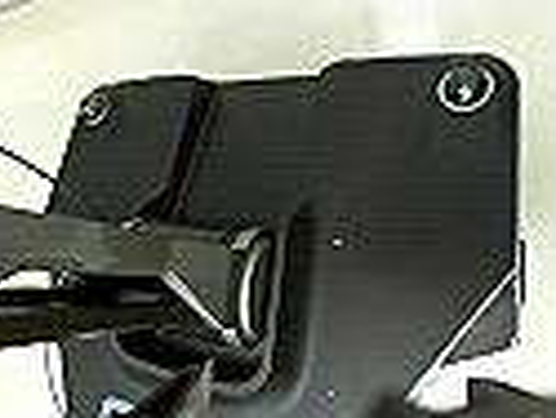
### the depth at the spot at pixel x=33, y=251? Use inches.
It's about 8.9 in away.

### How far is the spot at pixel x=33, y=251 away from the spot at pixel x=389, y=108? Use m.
About 0.377 m.

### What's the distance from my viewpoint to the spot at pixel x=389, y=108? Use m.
About 0.457 m from the camera.

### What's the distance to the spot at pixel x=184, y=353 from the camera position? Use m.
It's roughly 0.480 m from the lens.

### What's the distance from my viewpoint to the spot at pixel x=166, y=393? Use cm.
Roughly 12.1 cm.

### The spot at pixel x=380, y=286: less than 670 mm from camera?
yes

